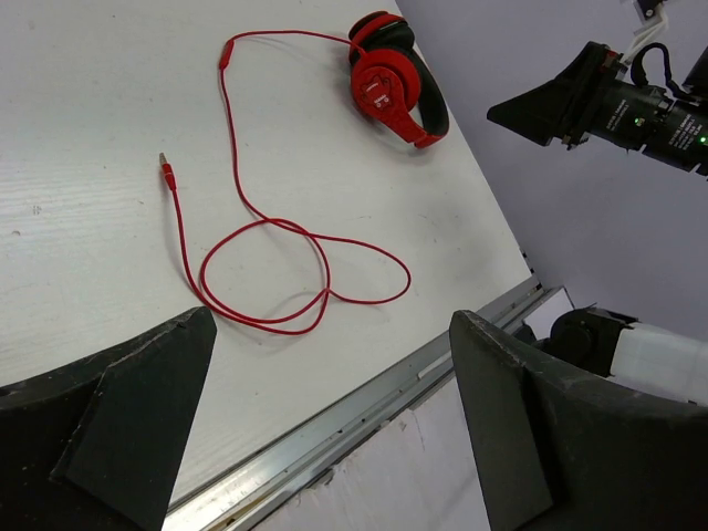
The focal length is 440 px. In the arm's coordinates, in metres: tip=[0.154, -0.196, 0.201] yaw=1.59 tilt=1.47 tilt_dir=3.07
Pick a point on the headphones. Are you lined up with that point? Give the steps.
Headphones: pixel (392, 80)
Going straight down, the gripper lands at: (142, 412)
Error right in the image ≈ 0.162 m
Error up in the image ≈ 0.389 m
Image right, in the arm's axes = (cos(yaw), sin(yaw)) = (cos(1.59), sin(1.59)) = (-0.019, 1.000)
Image up, in the arm's axes = (-sin(yaw), cos(yaw)) = (-1.000, -0.019)
Move = error right * image right + error up * image up = 0.162 * (-0.019, 1.000) + 0.389 * (-1.000, -0.019) = (-0.392, 0.155) m
Goal = tip + move = (0.154, -0.196) + (-0.392, 0.155) = (-0.238, -0.041) m
Length of the move = sqrt((-0.392)^2 + 0.155^2) = 0.422 m
Lined up (within 0.02 m)? 0.422 >= 0.02, so no
